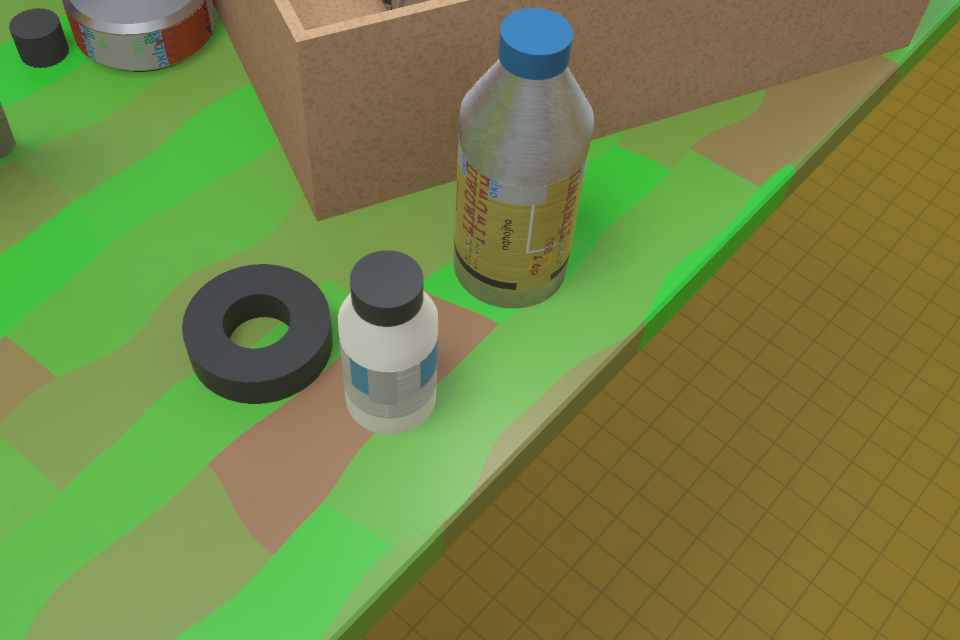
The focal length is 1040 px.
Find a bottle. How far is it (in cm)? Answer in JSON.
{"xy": [521, 165], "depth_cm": 44.9}
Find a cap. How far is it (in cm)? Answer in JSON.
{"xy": [39, 38], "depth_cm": 60.4}
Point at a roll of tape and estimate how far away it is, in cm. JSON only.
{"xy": [268, 363], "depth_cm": 48.3}
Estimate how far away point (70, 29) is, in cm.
64.1
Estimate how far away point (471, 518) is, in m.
0.484
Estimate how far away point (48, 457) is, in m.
0.470
